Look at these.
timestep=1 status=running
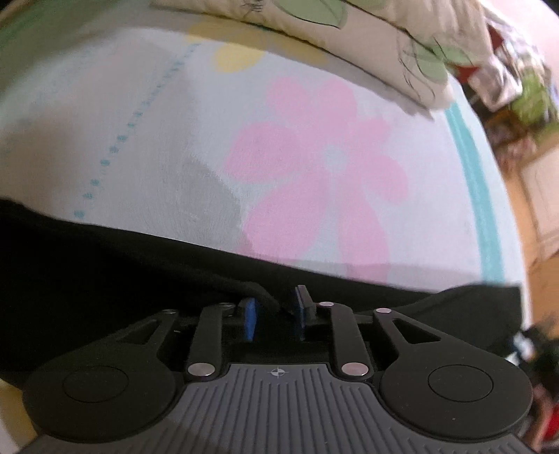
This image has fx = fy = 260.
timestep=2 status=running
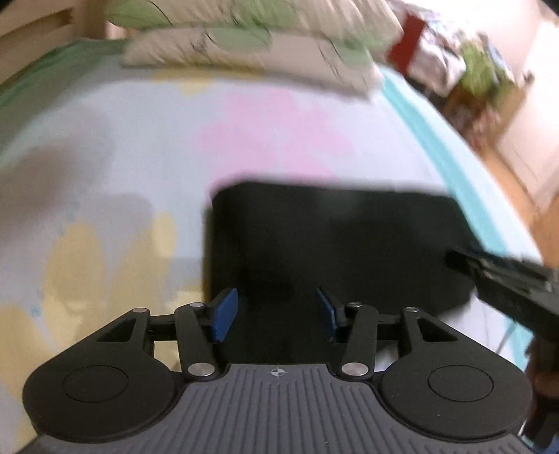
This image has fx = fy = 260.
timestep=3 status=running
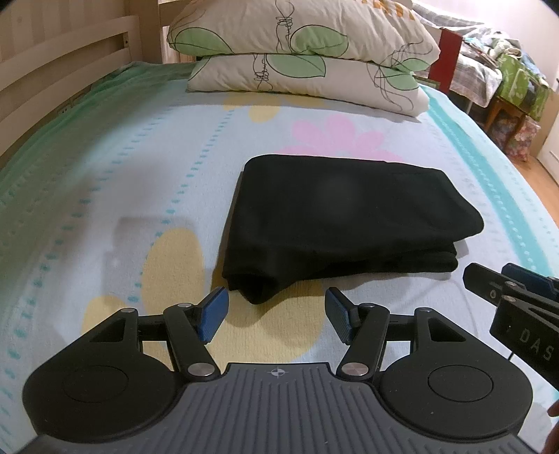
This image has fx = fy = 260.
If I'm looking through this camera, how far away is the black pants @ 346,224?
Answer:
282 mm
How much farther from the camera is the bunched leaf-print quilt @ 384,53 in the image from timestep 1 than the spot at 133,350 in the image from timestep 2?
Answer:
272 mm
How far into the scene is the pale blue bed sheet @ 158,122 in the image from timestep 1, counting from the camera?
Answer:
227 mm
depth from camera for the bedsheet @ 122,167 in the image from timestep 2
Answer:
263 mm
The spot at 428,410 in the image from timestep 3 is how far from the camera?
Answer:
39 mm
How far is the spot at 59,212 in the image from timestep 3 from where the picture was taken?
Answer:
299 mm
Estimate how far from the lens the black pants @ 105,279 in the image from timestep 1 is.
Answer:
142 mm
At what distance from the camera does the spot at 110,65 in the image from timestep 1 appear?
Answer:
229 mm
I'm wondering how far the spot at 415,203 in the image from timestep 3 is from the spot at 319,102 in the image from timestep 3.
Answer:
387 mm
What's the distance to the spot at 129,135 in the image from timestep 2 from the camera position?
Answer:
300 mm
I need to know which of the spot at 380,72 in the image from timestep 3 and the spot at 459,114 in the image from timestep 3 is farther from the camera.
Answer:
the spot at 459,114 in the image from timestep 3
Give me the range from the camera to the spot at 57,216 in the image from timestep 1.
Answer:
166 mm
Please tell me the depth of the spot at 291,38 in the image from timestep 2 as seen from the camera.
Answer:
445 mm
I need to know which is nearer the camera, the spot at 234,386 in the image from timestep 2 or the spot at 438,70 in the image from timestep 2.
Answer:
the spot at 234,386 in the image from timestep 2
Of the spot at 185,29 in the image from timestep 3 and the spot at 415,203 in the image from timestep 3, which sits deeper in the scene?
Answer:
the spot at 185,29 in the image from timestep 3
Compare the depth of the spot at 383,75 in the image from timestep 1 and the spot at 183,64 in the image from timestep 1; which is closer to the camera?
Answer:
the spot at 183,64 in the image from timestep 1
